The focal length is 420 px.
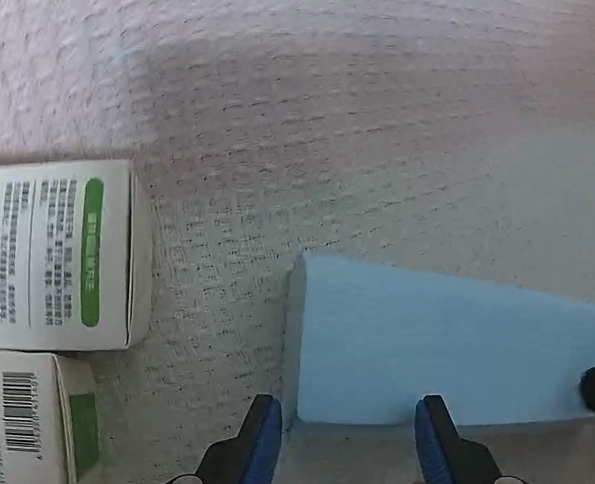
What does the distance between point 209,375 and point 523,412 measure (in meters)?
0.110

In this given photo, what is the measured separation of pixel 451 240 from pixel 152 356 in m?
0.126

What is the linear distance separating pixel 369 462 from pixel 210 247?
9.5cm

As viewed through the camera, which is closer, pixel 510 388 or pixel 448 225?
pixel 510 388

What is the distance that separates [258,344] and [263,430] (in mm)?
48

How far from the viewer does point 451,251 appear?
6.67 inches

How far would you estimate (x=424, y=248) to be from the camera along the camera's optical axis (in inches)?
6.57

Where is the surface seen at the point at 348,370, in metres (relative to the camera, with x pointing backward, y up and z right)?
(-0.118, -0.037, 0.014)

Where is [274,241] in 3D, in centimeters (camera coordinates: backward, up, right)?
(-15.1, 0.0, -0.8)

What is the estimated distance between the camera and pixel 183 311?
5.43 inches

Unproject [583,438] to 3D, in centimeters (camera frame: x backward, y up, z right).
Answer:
(-16.0, -9.7, 14.3)

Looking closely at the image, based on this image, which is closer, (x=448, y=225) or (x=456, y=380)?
(x=456, y=380)

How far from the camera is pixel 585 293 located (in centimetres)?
18.1

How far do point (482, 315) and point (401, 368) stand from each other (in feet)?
0.114

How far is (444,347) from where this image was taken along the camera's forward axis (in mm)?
125

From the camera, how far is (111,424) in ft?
0.399

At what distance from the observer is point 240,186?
14.7cm

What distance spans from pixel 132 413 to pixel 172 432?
1.5 centimetres

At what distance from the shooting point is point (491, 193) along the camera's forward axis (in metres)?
0.183

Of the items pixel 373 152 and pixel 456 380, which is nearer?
pixel 456 380

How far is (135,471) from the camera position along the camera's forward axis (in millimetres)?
118
